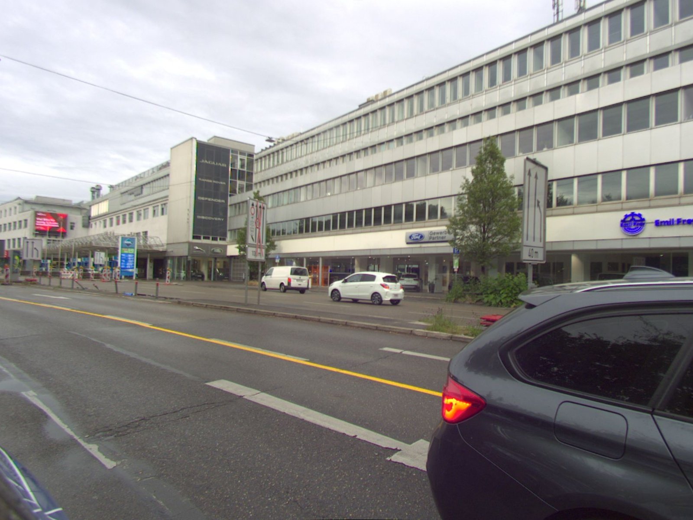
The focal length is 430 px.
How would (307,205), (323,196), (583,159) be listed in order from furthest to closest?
(323,196) > (307,205) > (583,159)

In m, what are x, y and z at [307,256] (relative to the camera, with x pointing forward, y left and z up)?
(45.65, 4.04, 0.32)

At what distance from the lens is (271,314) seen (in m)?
13.0

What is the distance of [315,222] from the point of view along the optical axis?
157ft

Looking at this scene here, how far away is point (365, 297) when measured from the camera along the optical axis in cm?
1963

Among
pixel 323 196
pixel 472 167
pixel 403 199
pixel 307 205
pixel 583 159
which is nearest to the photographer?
pixel 583 159

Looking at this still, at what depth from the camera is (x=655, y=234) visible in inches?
819

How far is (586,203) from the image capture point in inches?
1066

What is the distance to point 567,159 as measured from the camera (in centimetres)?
2442

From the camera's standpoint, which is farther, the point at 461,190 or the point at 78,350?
the point at 461,190

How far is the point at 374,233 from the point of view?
37.3m

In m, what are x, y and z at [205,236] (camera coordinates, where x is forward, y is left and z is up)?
(60.50, 19.46, 3.19)

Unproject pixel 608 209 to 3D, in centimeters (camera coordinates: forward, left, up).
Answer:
(2255, -1395, 261)

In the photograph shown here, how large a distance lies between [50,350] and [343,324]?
5990 millimetres

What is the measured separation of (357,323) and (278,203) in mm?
45976

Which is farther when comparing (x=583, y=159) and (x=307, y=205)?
(x=307, y=205)

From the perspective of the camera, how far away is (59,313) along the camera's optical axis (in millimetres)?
14006

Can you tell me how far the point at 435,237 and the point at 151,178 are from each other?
185 ft

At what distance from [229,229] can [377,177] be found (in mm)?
29605

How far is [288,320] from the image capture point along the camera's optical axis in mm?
12105

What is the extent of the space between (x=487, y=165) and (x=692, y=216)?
10.3 metres

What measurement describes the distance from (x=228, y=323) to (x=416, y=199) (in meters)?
24.6
